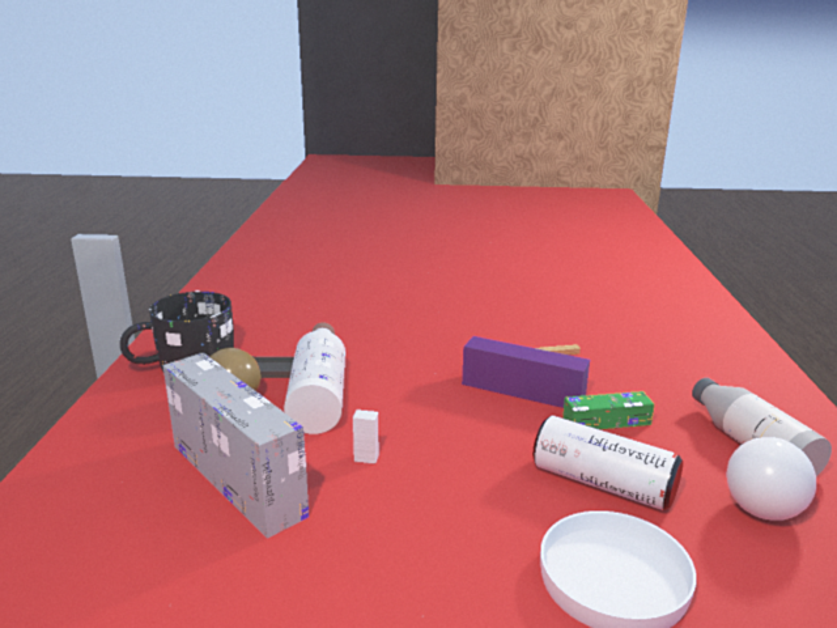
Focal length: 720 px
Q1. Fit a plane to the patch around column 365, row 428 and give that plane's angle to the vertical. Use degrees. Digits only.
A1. 0

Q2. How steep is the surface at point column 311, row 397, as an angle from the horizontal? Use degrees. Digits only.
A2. 90

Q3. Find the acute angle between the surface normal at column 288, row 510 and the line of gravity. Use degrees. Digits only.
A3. 90

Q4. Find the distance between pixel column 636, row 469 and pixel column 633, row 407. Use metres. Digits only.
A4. 0.14

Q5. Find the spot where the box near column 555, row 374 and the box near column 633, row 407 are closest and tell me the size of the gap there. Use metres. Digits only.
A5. 0.01

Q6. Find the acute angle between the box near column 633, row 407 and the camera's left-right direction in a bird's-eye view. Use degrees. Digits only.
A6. 10

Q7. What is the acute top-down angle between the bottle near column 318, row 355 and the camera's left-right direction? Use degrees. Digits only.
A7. 86

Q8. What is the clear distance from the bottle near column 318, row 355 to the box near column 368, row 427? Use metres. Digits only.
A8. 0.04

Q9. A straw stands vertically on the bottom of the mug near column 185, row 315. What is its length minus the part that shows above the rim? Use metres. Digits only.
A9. 0.08

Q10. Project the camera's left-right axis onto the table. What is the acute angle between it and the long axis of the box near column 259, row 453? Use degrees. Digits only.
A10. 48

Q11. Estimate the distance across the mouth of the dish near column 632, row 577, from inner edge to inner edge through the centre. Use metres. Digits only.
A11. 0.12

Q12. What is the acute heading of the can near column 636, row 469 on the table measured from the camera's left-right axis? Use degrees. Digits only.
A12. 32

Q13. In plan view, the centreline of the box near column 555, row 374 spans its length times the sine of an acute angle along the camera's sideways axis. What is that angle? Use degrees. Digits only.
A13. 65

